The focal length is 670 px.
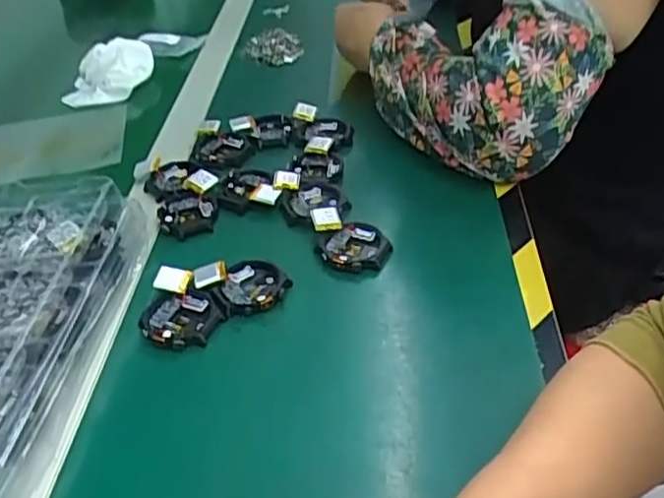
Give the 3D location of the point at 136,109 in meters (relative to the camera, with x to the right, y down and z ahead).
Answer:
(-0.223, -0.159, 0.769)

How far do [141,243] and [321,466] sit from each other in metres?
0.243

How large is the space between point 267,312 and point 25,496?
18.1 cm

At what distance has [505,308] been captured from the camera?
478 millimetres

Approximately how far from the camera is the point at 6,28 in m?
1.154

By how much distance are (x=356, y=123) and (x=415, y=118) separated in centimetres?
7.3

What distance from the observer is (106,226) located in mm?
508

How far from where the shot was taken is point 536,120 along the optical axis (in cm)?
52.1

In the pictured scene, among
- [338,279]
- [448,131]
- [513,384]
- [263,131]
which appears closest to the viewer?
[513,384]

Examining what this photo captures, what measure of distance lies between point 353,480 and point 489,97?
307mm

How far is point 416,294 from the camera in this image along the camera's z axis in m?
0.479

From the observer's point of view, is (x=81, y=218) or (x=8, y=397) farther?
(x=81, y=218)

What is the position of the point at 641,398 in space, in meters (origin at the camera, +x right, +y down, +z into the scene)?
(0.151, 0.073, 0.321)

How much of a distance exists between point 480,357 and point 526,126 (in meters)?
0.195

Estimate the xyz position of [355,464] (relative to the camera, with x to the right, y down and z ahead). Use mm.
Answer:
(13, 121, 377)

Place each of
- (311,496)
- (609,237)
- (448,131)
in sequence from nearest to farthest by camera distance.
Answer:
(311,496), (448,131), (609,237)

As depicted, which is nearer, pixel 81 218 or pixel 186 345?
pixel 186 345

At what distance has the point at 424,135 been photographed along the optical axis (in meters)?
0.581

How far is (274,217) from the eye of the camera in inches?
21.38

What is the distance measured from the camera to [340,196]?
55.5cm

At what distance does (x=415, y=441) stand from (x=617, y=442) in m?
0.115

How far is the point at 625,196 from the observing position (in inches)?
27.57
